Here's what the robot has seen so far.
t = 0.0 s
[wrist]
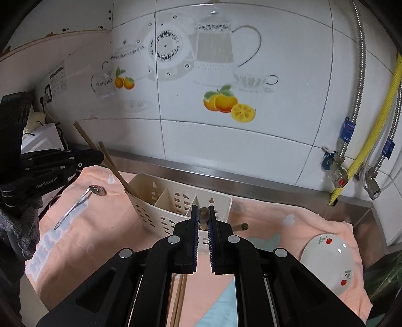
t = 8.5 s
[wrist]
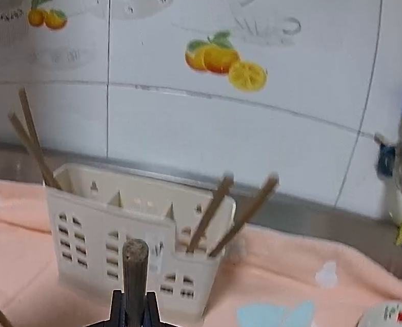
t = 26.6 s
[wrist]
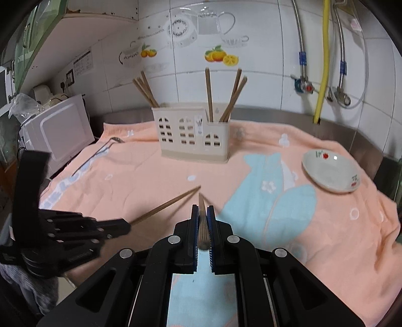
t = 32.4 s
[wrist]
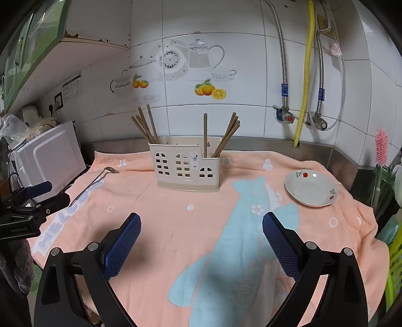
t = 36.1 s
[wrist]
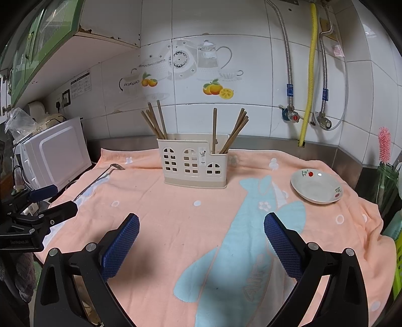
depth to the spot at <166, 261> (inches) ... 9.6
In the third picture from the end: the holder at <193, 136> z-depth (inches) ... 14.4
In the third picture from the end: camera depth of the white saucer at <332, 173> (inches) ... 12.0
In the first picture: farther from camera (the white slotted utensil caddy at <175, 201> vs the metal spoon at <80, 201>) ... metal spoon
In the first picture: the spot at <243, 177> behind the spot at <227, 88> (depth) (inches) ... 3.9
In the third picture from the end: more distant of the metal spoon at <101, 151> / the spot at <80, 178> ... metal spoon at <101, 151>
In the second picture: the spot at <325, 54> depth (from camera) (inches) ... 13.6
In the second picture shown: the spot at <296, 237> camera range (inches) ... 16.1
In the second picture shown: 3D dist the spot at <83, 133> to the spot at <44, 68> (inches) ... 4.5
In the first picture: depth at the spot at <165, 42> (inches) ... 8.3
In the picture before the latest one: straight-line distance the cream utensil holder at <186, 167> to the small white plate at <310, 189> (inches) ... 15.5
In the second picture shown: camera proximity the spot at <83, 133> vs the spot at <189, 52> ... spot at <189, 52>
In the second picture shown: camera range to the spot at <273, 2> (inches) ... 13.1
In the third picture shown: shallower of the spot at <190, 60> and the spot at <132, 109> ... spot at <190, 60>
